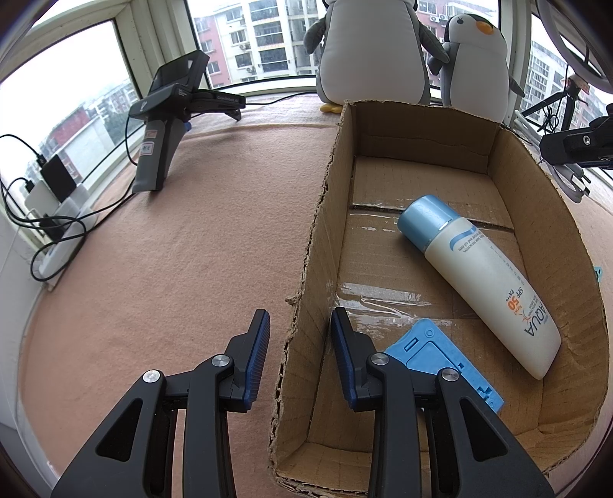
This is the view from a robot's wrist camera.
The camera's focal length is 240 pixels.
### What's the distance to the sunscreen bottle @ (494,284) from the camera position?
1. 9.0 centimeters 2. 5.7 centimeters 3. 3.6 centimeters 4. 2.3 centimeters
1.

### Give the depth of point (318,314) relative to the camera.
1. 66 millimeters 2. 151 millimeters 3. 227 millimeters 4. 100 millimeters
4.

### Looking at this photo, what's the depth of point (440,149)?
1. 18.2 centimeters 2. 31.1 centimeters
1.

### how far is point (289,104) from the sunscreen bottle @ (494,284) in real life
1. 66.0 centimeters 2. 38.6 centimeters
2.

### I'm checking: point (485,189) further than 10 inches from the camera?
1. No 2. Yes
1.

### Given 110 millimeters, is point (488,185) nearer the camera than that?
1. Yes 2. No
2.

